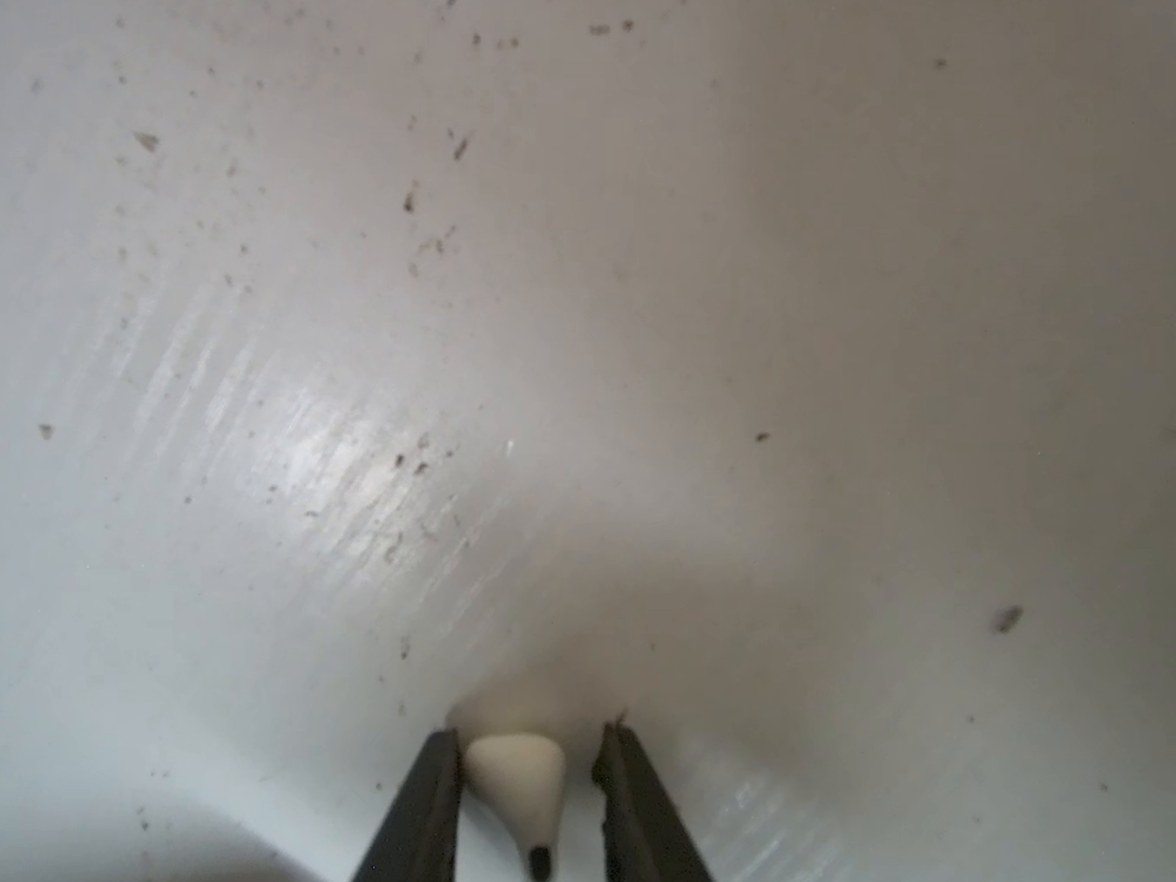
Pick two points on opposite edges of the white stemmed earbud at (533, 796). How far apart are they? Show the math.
Real span ≈ 1.2 cm
Endpoints: (499, 819), (564, 776)
Apparent span = sqrt((564 - 499)^2 + (819 - 776)^2) = 78 px
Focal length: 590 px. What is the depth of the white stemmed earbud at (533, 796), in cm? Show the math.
Distance = focal length * real span / apparent span = 590 * 1.2 / 78 = 9.1 cm
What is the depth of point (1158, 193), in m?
0.077
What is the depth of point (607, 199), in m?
0.080
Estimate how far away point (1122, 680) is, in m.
0.091
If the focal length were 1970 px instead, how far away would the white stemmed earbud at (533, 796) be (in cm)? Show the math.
Distance = focal length * real span / apparent span = 1970 * 1.2 / 78 = 30.3 cm
